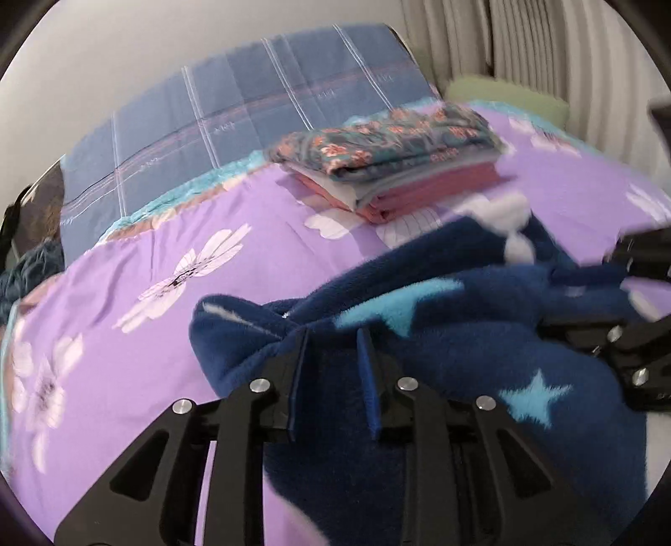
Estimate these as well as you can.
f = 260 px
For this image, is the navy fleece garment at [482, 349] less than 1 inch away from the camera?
No
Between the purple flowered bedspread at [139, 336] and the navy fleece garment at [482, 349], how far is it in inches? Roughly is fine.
Looks like 11 inches.
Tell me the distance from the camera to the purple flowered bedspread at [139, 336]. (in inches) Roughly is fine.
Roughly 8 inches from the viewpoint.
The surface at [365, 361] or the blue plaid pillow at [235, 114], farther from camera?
The blue plaid pillow at [235, 114] sits farther back.
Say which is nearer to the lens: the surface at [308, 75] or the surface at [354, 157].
The surface at [354, 157], I think.
